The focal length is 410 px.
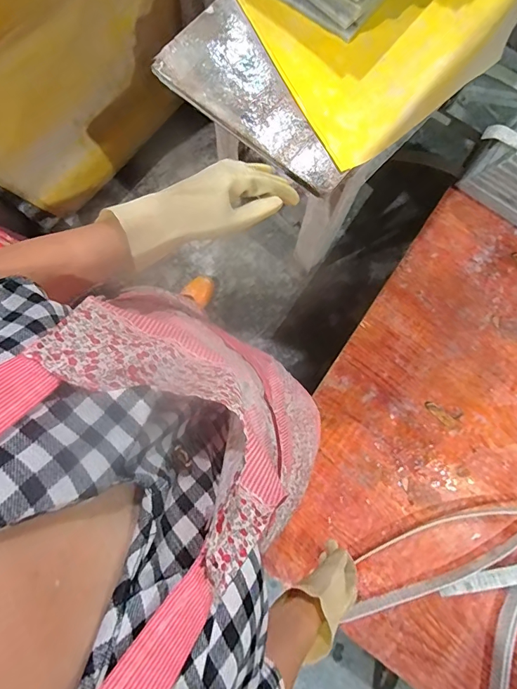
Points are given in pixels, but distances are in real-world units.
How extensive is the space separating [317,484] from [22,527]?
89.8 cm

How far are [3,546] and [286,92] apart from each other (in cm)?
54.1

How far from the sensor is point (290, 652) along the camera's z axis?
0.46 meters

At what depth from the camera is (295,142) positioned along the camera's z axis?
1.614 feet

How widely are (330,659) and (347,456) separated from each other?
62.8 cm

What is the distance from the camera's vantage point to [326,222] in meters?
0.79

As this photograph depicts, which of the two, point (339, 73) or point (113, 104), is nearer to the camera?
point (339, 73)

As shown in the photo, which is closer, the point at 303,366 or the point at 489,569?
the point at 489,569

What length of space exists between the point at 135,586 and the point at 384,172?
4.351ft

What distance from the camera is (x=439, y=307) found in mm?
1023

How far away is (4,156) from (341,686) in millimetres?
1587

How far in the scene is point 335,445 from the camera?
101.1 cm

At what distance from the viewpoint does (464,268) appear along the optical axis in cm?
103.3

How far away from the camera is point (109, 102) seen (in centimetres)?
100.5

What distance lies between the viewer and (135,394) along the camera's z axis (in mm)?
198

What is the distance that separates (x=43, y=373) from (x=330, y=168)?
0.42m

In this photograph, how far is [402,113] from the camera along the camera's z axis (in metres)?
0.50

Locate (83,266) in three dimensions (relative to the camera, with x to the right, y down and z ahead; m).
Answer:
(-0.155, -0.072, 0.358)

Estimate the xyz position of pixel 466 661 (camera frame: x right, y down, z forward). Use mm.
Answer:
(435, 639, 1001)

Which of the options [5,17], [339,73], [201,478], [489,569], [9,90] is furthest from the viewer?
[489,569]

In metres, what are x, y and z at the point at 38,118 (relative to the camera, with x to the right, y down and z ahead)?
(-0.527, -0.546, 0.902)

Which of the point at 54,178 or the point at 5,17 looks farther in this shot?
the point at 54,178

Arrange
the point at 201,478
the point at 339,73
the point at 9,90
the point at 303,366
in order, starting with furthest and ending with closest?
the point at 303,366, the point at 9,90, the point at 339,73, the point at 201,478
